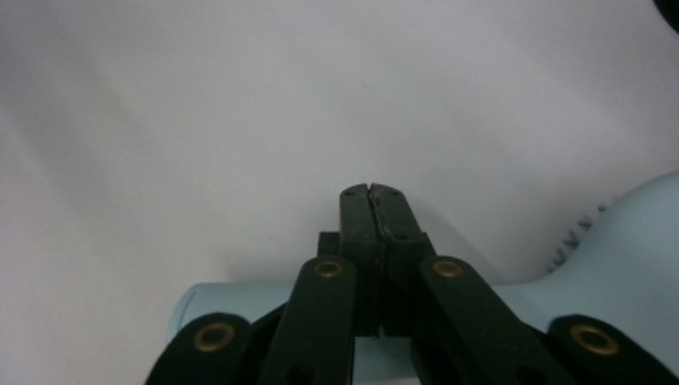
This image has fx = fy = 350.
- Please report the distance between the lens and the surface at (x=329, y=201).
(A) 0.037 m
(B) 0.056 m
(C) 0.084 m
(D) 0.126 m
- D
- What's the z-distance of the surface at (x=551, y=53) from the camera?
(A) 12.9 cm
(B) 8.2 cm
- A
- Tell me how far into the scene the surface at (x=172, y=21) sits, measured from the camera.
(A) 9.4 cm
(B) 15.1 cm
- B
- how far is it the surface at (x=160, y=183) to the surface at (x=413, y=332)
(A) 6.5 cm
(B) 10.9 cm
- B
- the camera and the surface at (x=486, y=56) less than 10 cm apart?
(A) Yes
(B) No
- B
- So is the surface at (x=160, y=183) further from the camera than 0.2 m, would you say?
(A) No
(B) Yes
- A
